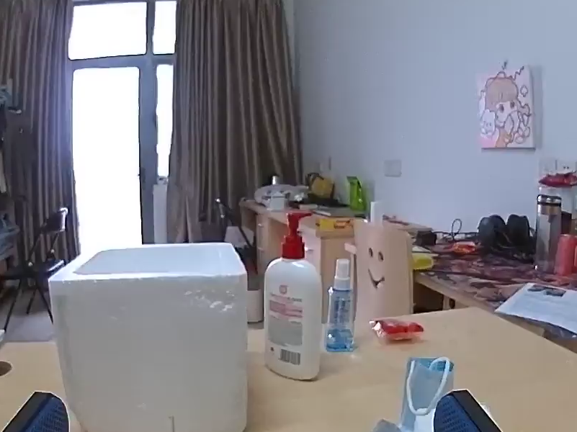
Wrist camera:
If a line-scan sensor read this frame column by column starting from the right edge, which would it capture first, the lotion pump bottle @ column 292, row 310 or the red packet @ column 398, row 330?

The red packet

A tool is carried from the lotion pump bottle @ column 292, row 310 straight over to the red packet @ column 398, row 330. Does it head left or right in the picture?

Right

